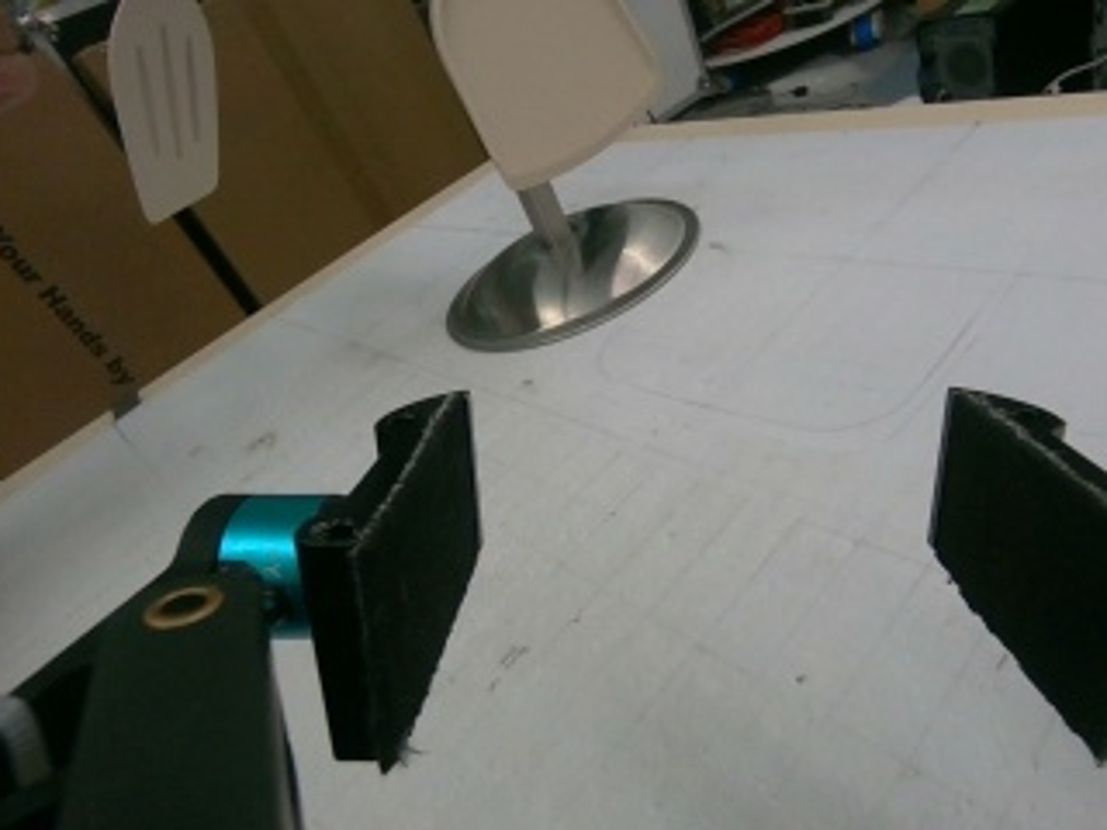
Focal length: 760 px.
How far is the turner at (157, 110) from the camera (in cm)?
34.9
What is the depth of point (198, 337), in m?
1.818
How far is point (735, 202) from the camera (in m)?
0.409
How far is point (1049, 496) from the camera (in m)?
0.077
